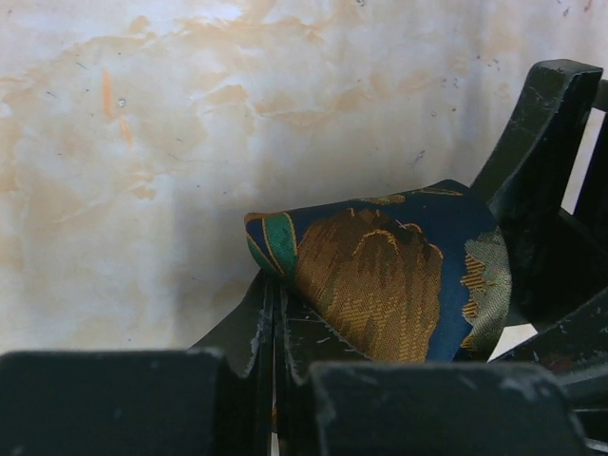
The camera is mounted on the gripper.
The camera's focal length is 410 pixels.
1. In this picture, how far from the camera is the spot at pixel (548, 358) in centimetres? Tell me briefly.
About 10.0 centimeters from the camera.
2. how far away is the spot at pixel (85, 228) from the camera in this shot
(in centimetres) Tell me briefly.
Around 12.4 centimeters.
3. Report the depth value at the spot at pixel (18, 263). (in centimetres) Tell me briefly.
Approximately 11.7 centimeters.
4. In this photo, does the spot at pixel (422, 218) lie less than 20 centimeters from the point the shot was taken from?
Yes.
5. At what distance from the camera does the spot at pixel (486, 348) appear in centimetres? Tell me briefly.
Depth: 11.1 centimeters.
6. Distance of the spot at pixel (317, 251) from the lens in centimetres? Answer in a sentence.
It's about 10.9 centimeters away.
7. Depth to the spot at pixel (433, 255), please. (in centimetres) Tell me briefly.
11.0 centimeters, roughly.
